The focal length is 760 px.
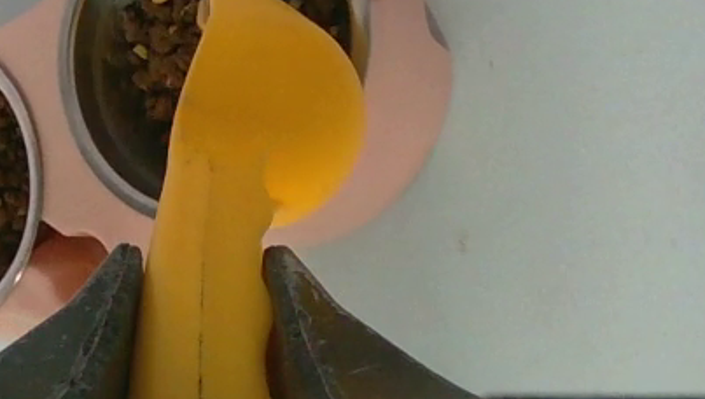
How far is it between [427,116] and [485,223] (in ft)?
0.15

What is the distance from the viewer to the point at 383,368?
0.291ft

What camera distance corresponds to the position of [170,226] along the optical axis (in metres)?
0.13

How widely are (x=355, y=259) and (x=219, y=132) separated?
0.17 metres

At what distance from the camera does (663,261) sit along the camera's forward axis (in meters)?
0.28

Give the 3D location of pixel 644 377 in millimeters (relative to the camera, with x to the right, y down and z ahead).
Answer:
(98, 60, 283)

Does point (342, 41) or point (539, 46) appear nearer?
point (342, 41)

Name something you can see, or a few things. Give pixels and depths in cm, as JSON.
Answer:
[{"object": "yellow scoop", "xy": [263, 100], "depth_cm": 16.8}]

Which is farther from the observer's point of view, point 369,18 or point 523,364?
point 523,364

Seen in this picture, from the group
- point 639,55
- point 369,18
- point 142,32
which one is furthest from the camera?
point 142,32

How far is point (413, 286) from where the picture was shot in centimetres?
30.7

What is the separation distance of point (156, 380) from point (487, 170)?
0.691 ft

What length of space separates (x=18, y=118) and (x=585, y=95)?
8.75 inches

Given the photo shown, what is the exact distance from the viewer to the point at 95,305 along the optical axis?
4.14 inches

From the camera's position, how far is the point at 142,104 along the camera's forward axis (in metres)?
0.31

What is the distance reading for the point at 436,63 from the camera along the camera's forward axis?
0.938 ft

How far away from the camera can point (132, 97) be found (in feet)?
1.02

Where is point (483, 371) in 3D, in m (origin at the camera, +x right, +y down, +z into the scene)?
(0.048, 0.065, 0.300)
